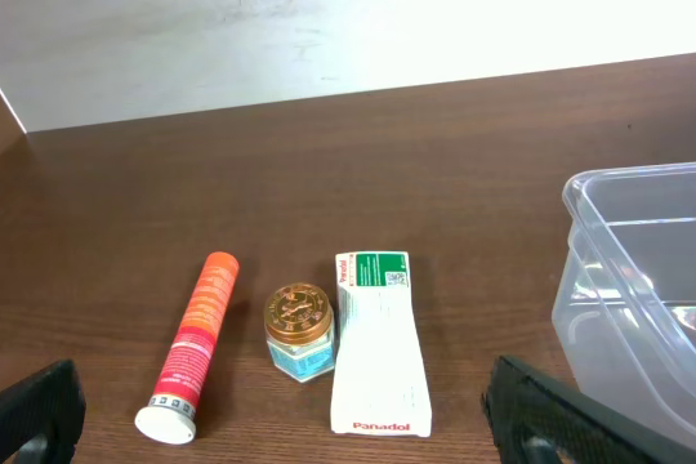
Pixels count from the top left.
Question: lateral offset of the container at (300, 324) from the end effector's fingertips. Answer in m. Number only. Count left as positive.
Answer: -0.008

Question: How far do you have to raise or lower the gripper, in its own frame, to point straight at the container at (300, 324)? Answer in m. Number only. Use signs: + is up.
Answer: -0.078

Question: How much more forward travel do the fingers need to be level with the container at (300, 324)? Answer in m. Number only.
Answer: 0.119

